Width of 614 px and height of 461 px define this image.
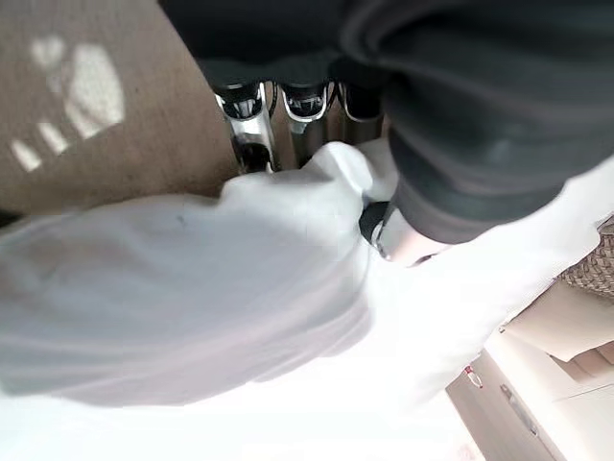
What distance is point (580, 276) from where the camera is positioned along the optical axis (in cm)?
89.4

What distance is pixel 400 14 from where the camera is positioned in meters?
0.128

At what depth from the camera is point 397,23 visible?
0.430ft

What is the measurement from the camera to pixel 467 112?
14.2 cm

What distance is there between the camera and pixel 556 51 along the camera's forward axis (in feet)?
0.352

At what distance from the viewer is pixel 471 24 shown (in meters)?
0.113

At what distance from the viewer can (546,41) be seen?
0.106m

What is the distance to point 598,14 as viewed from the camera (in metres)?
0.093
